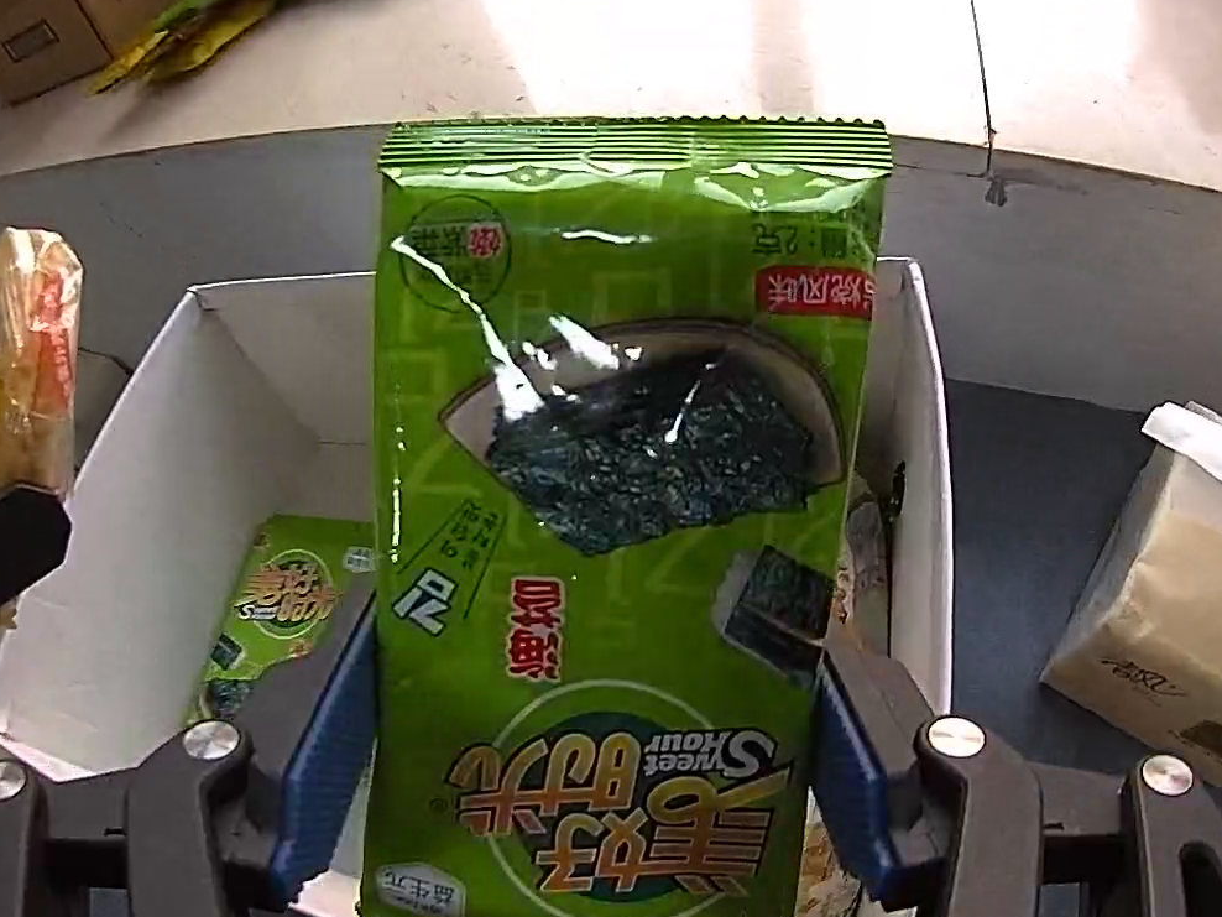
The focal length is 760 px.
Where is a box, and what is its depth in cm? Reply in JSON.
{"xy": [243, 418], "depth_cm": 33.2}
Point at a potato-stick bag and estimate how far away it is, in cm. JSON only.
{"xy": [9, 402], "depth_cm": 11.2}
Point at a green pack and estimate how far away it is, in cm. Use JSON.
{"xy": [627, 318], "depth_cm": 9.7}
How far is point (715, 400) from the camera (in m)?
0.094
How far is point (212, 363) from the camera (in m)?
0.310
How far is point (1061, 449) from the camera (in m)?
0.284
